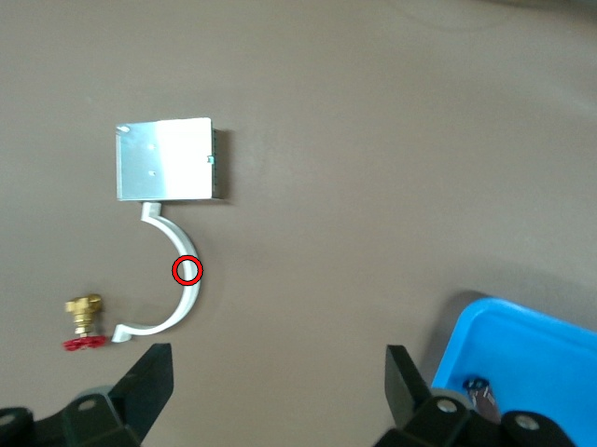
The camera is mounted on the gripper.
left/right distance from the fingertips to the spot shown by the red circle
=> Left: 13.7cm
